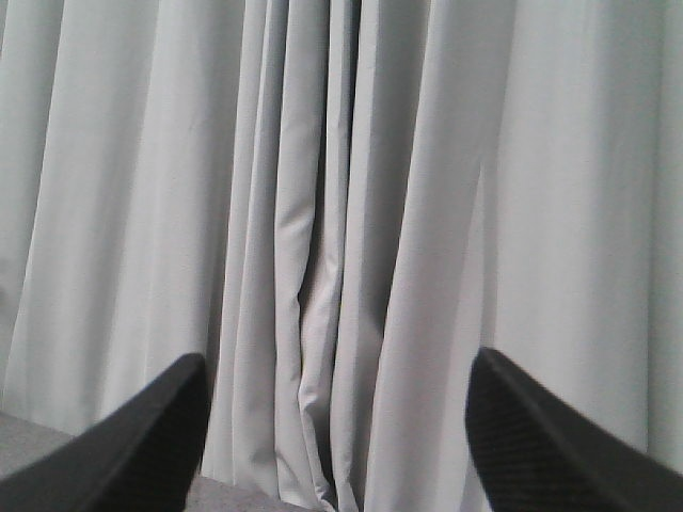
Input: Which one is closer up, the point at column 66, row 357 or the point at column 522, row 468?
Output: the point at column 522, row 468
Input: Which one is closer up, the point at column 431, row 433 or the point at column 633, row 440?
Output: the point at column 633, row 440
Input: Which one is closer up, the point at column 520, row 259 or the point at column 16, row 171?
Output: the point at column 520, row 259
